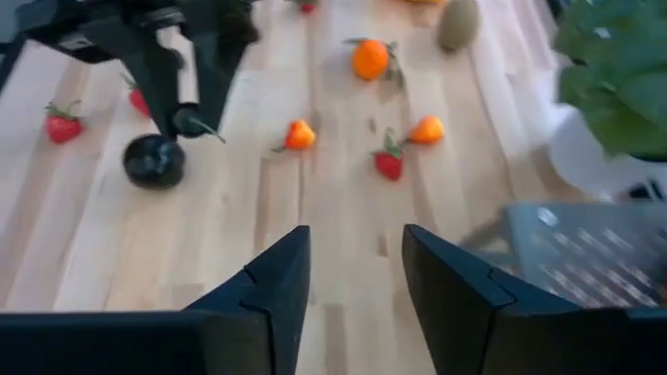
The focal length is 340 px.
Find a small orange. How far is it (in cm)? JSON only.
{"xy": [371, 56], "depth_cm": 40.2}
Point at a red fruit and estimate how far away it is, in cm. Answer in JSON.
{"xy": [64, 124], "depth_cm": 36.8}
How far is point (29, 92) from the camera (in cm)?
40.8
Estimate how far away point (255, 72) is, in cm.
42.9
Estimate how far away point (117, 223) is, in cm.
34.1
